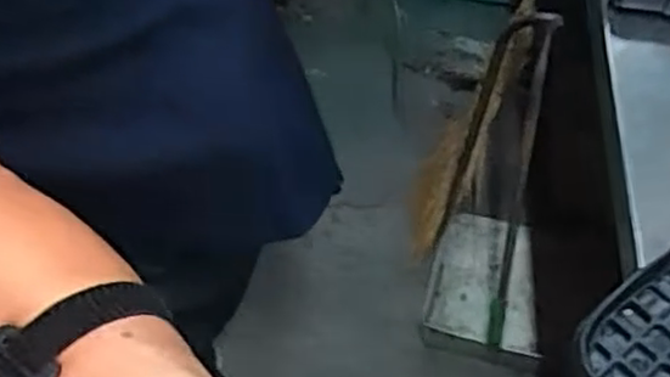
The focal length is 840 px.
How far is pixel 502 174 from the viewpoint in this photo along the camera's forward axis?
147.1 cm

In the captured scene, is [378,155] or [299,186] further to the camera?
[378,155]

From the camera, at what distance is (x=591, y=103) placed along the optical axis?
4.397 feet

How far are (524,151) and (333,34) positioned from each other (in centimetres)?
94.2

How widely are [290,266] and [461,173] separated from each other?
1.151ft

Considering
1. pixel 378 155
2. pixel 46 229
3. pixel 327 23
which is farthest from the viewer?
pixel 327 23

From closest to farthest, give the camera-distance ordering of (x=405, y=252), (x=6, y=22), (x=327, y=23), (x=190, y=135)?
(x=6, y=22)
(x=190, y=135)
(x=405, y=252)
(x=327, y=23)

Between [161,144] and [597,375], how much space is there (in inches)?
21.05

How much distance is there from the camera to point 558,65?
1.354 meters

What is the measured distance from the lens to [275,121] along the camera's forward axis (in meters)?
0.954

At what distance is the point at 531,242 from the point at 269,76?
697 millimetres

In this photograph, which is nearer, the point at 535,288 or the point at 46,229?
the point at 46,229

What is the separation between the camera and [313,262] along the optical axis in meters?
1.499

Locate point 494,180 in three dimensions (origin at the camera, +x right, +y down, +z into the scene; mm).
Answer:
(286, -14, 1487)

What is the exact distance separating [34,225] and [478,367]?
103.4 centimetres

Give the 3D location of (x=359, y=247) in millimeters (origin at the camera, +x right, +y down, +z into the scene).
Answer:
(45, 106, 1515)

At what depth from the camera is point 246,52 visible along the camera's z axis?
0.900 metres

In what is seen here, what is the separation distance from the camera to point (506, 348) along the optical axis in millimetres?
1314

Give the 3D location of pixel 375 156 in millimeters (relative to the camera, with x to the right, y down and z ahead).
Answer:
(80, -64, 1662)

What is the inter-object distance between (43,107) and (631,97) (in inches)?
22.01

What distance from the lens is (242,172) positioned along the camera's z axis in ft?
3.099

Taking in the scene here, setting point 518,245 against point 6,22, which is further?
point 518,245

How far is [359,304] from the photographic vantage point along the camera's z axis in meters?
1.406
